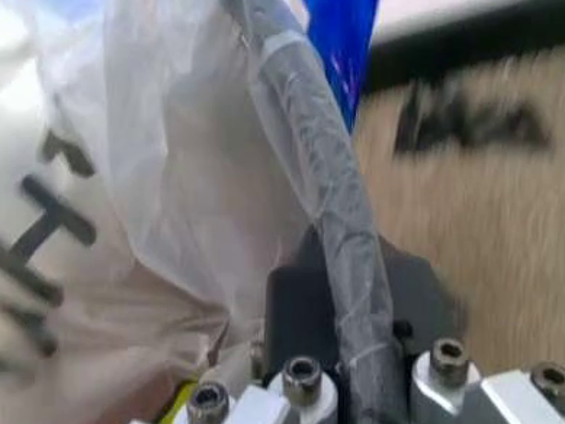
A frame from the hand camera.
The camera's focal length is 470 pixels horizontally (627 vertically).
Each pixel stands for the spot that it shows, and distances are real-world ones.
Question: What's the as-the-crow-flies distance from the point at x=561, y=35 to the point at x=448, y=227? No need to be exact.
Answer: 15 centimeters.

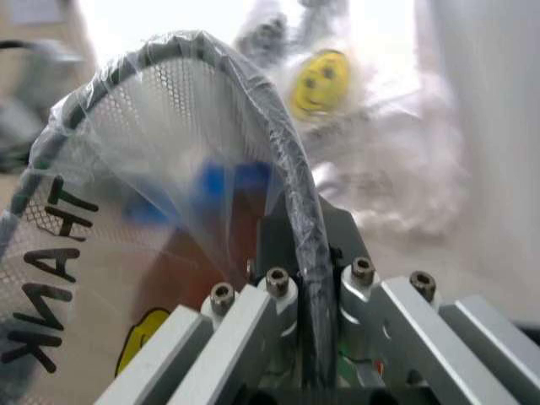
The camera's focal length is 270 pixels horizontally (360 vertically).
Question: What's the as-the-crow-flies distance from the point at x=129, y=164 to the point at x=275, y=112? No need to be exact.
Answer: 12 centimeters.

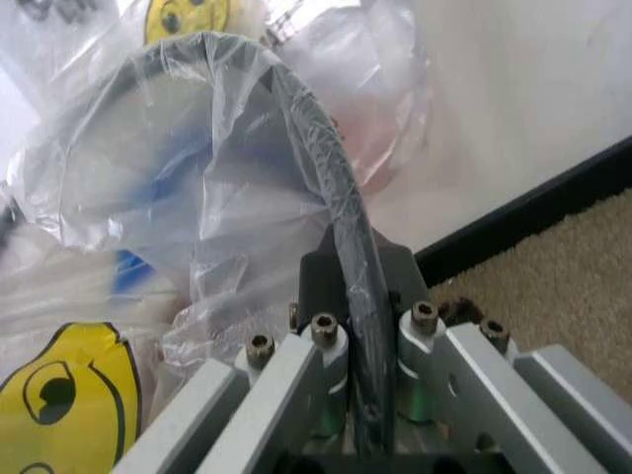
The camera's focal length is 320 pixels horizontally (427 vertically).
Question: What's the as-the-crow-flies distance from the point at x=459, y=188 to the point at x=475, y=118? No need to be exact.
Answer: 7 centimeters.

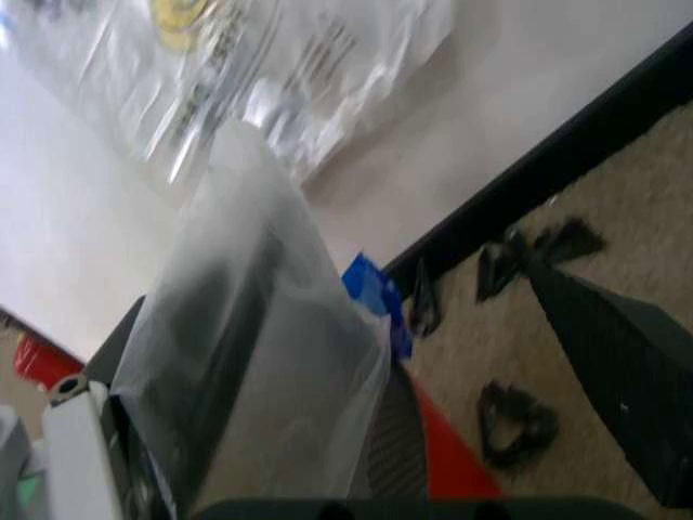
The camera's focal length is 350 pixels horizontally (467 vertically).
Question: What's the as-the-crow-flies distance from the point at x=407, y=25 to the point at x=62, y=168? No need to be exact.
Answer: 52 centimeters.

